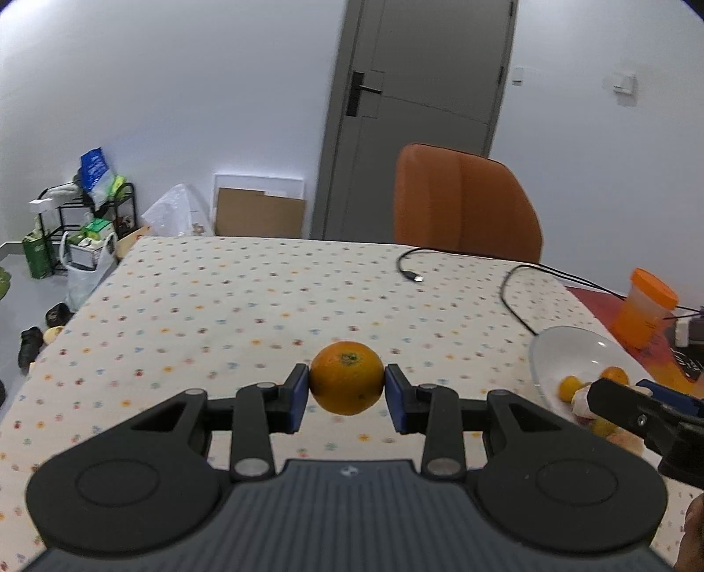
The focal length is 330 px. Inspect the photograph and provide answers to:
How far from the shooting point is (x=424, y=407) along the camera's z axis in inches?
4.02

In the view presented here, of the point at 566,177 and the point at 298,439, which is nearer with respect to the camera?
the point at 298,439

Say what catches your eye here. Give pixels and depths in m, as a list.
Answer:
- orange (346, 379): 0.132 m
- white plate (546, 352): 0.280 m
- spotted worktop (247, 308): 0.318 m

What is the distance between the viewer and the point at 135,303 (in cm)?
28.9

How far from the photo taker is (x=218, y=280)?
35.2 centimetres

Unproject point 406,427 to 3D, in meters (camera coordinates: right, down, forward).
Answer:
(0.019, 0.044, 0.101)

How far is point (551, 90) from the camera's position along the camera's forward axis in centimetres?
102.9

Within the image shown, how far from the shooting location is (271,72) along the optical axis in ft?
4.119

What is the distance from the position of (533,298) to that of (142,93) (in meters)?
1.813

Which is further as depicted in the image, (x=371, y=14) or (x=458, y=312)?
(x=371, y=14)

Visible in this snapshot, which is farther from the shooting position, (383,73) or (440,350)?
(383,73)

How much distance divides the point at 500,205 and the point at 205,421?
2.545 ft

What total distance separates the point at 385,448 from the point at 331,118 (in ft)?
5.033

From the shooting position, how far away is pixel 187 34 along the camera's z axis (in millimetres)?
1051

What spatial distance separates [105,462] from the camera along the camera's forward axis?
0.049 metres

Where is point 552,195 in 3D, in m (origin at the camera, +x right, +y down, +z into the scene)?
(0.854, -0.413, 1.128)

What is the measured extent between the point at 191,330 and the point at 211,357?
0.041 metres

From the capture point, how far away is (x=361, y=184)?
1603 millimetres
